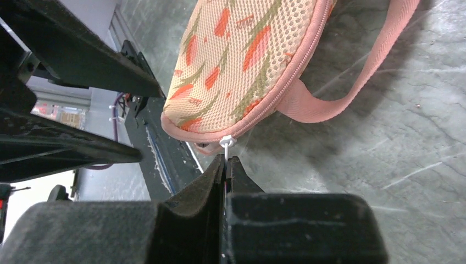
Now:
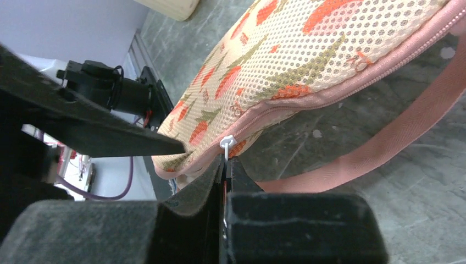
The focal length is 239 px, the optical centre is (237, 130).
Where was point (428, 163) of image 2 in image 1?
[388, 87]
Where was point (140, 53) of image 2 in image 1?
[120, 28]
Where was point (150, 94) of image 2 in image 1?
[131, 66]
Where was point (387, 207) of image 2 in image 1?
[352, 135]
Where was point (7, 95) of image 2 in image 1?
out of view
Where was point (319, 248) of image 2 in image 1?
on the gripper
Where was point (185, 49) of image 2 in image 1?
[164, 17]
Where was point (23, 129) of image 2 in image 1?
out of view
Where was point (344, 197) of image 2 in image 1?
on the gripper
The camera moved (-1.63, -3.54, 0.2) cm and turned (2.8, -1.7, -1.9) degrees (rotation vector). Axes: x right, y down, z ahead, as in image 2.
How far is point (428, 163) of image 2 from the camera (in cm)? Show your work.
Match in image 1: (388, 87)
Lens distortion: small
Corrected for the turn = (388, 87) rotated by (-2.8, 1.7, 1.9) degrees = (398, 103)
Disparity in y = 103 − 163 = -60 px
Pixels from centre = 103 − 130 = -27 px
Depth = (focal length × move down − pixels from centre × move ahead) / disparity = (239 × (-3.54) − (-27) × 0.2) / (-60) = (-846.06 − (-5.4)) / (-60) = -840.66 / (-60) = 14.0 cm
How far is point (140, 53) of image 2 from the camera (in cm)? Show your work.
Match in image 1: (120, 28)
Lens distortion: small
Corrected for the turn = (120, 28) rotated by (-2.8, 1.7, 1.9) degrees = (134, 39)
Disparity in y = 39 − 53 = -14 px
Pixels from centre = 39 − 130 = -91 px
Depth = (focal length × move down − pixels from centre × move ahead) / disparity = (239 × (-3.54) − (-91) × 0.2) / (-14) = (-846.06 − (-18.2)) / (-14) = -827.86 / (-14) = 59.1 cm
